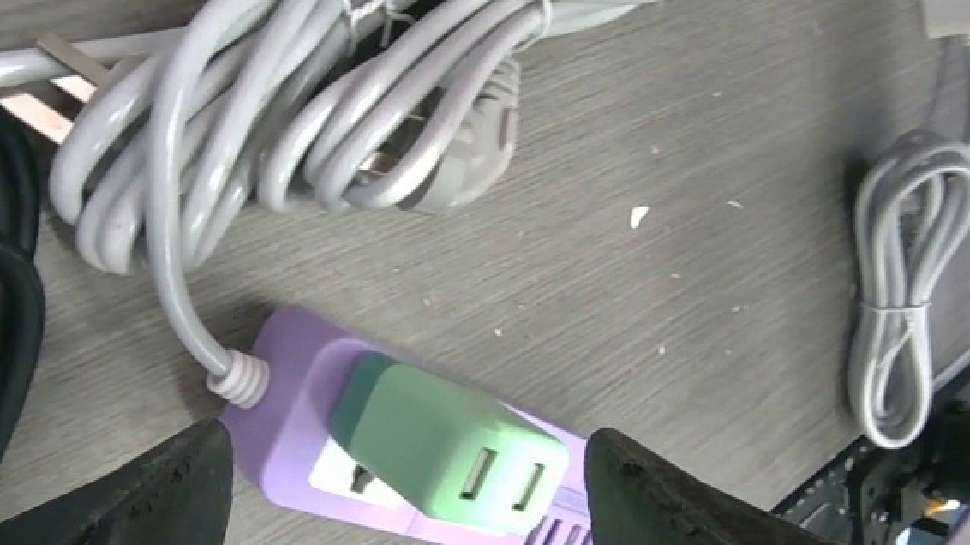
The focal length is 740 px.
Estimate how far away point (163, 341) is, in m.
0.210
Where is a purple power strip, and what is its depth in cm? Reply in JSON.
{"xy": [309, 348], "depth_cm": 19.1}
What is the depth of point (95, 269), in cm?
19.6
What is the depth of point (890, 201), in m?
0.356
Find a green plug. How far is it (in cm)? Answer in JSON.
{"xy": [431, 434], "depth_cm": 16.3}
